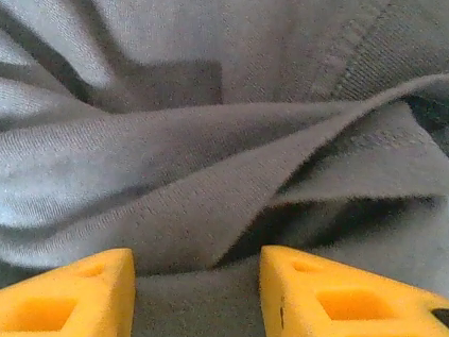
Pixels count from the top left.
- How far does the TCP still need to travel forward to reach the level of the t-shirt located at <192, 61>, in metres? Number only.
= 0.060
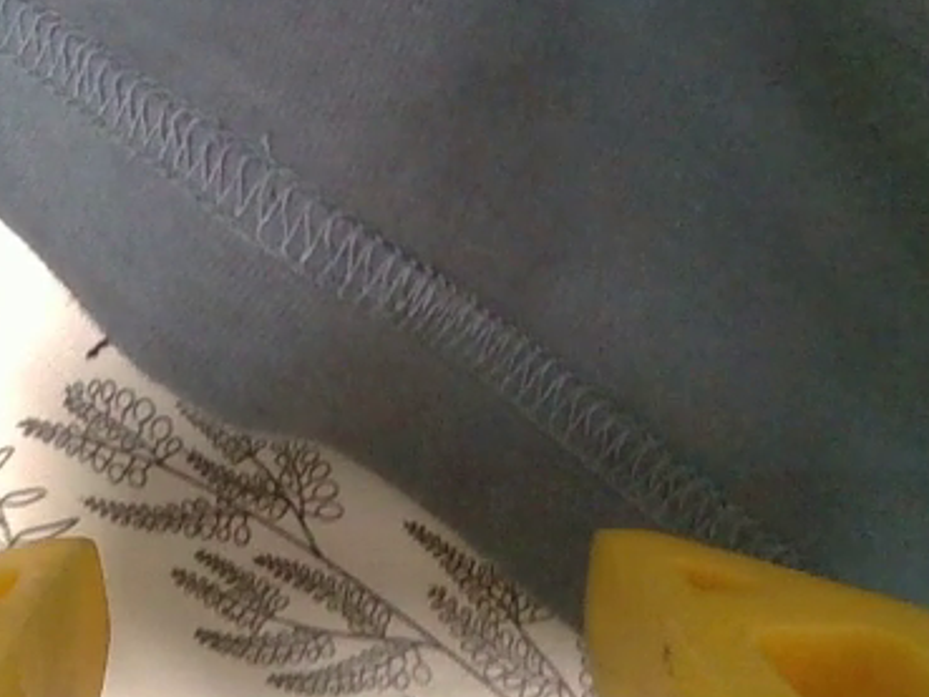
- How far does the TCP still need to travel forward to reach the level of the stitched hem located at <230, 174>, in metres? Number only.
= 0.019
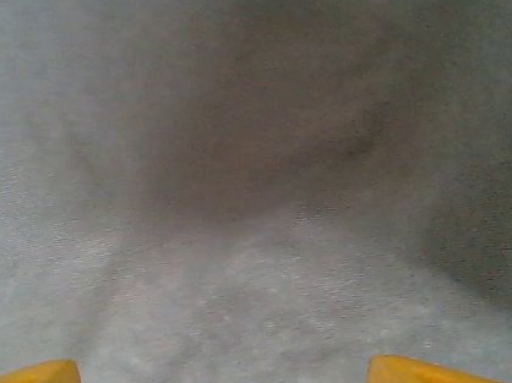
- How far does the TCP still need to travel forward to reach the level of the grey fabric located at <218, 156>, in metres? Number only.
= 0.062
